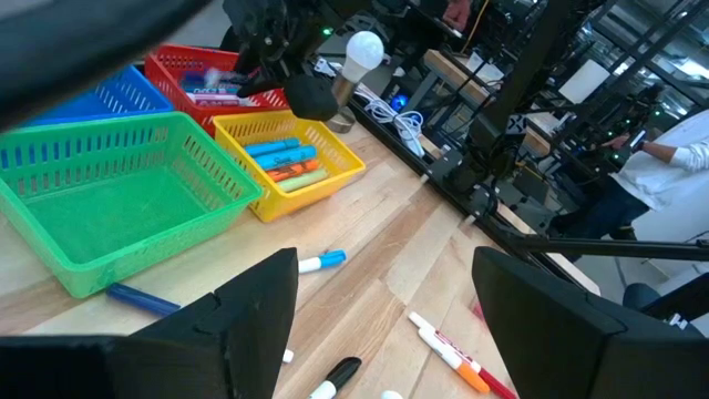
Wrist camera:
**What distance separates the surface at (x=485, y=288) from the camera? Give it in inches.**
3.9 in

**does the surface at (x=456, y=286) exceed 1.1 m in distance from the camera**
no

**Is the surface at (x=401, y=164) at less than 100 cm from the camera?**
yes

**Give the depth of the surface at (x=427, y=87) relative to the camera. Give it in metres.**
1.948 m

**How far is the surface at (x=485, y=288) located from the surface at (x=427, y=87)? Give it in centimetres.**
199.2 cm

